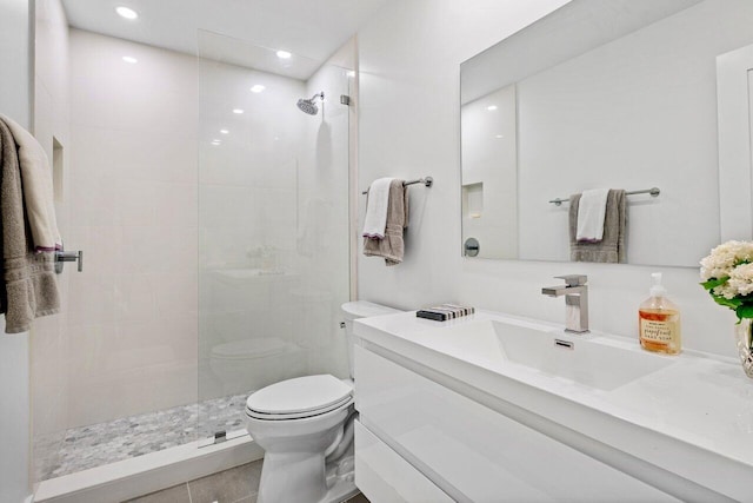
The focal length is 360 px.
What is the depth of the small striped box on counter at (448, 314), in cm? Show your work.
Endpoints: (416, 317), (474, 308)
Real size ≈ 19.8 cm
Apparent size = √((474 − 416)² + (317 − 308)²) = 59 px
Distance from the camera = focal length × real size / apparent size = 360 × 19.8 / 59 = 120.8 cm
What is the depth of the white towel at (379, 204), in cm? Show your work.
Endpoints: (382, 177), (372, 237)
Real size ≈ 28.6 cm
Apparent size = √((382 − 372)² + (237 − 177)²) = 61 px
Distance from the camera = focal length × real size / apparent size = 360 × 28.6 / 61 = 168.8 cm
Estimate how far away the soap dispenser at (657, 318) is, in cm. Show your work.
Endpoints: (657, 272), (660, 353)
Real size ≈ 18.8 cm
Apparent size = √((660 − 657)² + (353 − 272)²) = 81 px
Distance from the camera = focal length × real size / apparent size = 360 × 18.8 / 81 = 83.6 cm
